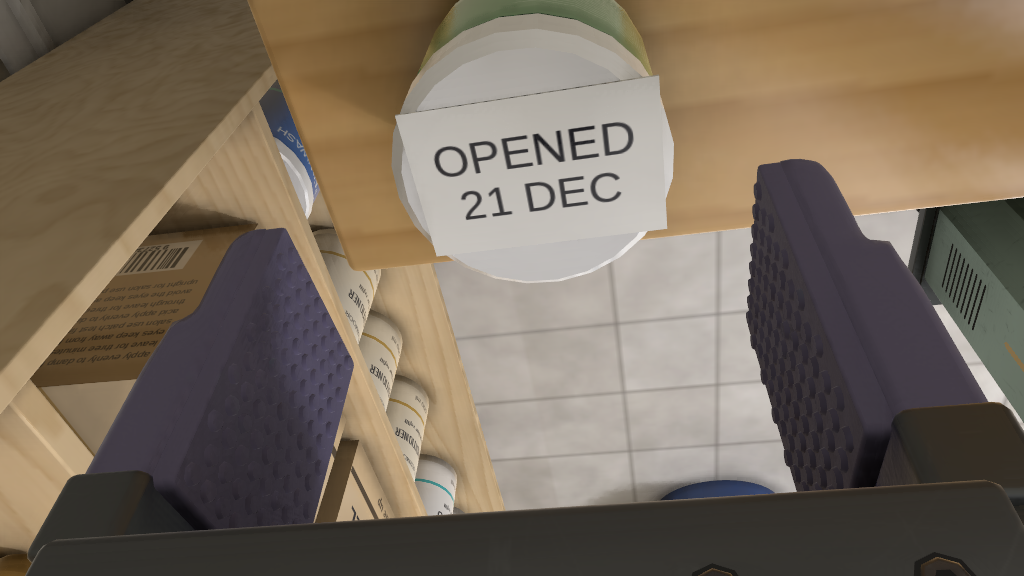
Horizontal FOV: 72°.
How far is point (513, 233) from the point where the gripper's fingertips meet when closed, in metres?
0.050

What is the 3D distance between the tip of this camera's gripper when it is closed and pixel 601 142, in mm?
49

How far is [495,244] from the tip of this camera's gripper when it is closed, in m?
0.053

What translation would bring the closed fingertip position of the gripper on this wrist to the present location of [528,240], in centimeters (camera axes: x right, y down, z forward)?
(0.1, -1.0, 5.0)

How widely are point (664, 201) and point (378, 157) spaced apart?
0.351ft

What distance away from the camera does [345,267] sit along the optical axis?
43.57 inches

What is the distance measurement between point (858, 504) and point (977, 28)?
197 millimetres

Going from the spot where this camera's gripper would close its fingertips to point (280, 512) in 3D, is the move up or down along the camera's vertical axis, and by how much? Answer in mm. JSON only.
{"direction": "down", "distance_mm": 38}

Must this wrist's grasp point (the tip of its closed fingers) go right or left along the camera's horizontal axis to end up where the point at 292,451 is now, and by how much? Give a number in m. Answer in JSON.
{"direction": "left", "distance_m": 0.039}

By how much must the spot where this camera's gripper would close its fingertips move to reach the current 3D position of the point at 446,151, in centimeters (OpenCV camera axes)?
(-1.9, -3.0, 3.5)

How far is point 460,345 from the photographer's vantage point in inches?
58.50

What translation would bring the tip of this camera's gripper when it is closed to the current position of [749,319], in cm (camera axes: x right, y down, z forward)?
(4.2, 0.8, 0.0)

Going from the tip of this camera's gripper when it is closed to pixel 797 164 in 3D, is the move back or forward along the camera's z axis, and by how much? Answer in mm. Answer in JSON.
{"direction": "back", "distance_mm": 22}

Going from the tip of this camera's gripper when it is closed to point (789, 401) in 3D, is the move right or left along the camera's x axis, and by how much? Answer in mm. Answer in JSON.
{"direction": "right", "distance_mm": 39}

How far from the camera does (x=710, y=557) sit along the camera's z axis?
2.39 inches

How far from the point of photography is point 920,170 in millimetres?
230

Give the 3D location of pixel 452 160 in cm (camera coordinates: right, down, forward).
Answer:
(-1.4, -3.1, 16.8)

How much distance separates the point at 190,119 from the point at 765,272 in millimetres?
587

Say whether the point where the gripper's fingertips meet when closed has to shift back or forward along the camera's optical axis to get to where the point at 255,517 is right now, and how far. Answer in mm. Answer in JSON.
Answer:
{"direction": "back", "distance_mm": 27}

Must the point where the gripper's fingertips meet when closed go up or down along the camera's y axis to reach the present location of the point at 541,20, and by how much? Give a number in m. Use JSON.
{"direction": "up", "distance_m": 0.058}
